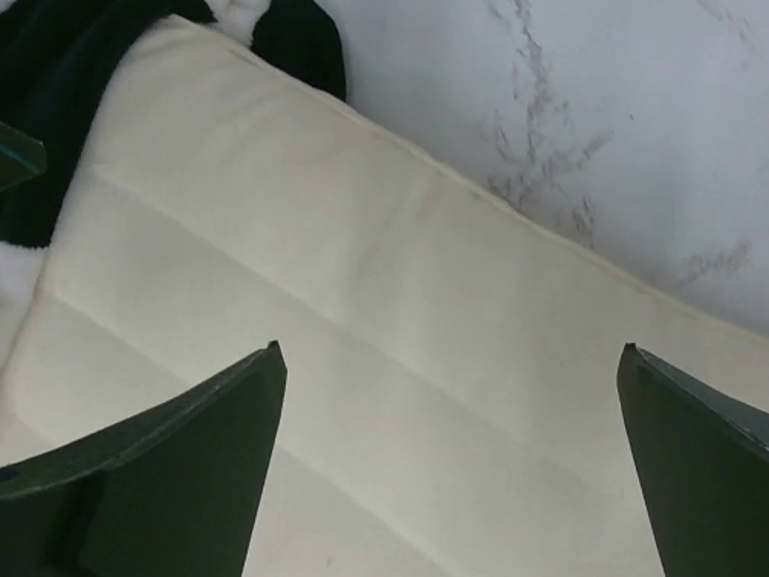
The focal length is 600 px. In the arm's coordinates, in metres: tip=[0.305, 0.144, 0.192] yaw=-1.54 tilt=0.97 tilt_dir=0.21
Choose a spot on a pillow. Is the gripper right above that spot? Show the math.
Pillow: at (353, 374)
Where the gripper would land: (509, 351)
Gap right in the image ~ -0.064 m
Gap up in the image ~ -0.009 m
Image right, in the arm's axes = (cos(yaw), sin(yaw)) = (cos(-1.54), sin(-1.54)) = (0.031, -1.000)
Image up, in the arm's axes = (-sin(yaw), cos(yaw)) = (1.000, 0.031)
Move = gap right * image right + gap up * image up = -0.064 * (0.031, -1.000) + (-0.009) * (1.000, 0.031) = (-0.011, 0.064) m
New position = tip + move = (0.305, 0.144) + (-0.011, 0.064) = (0.294, 0.208) m
Length of the move = sqrt((-0.011)**2 + 0.064**2) = 0.065 m
Lined up (within 0.02 m)? 0.065 >= 0.02, so no
